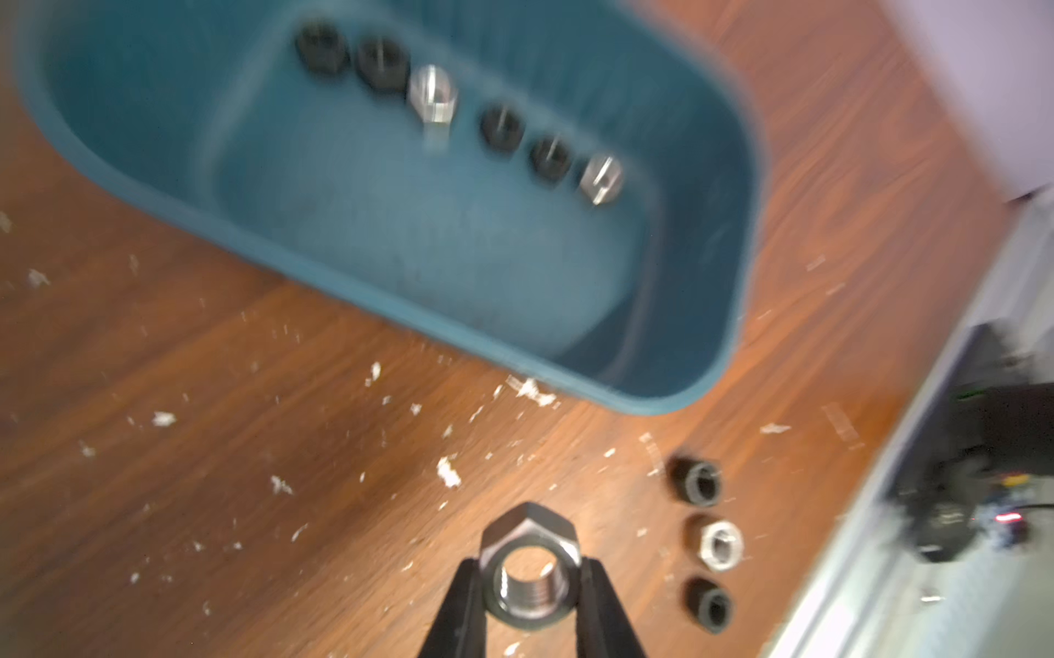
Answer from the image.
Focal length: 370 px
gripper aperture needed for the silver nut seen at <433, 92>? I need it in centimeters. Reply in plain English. Side to side, the width of the silver nut seen at <433, 92> is about 2.6cm.
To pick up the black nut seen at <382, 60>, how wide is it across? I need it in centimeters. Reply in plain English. In reality, the black nut seen at <382, 60> is 2.6cm wide.
